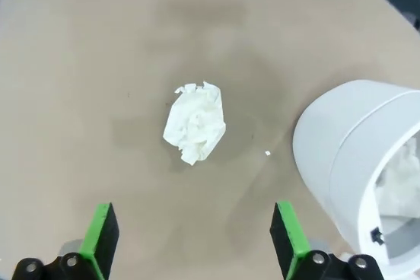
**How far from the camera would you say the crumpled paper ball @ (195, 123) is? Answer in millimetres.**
237 millimetres

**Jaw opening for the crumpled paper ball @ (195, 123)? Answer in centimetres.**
5.2 centimetres

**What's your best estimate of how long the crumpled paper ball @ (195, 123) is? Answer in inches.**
2.9 inches

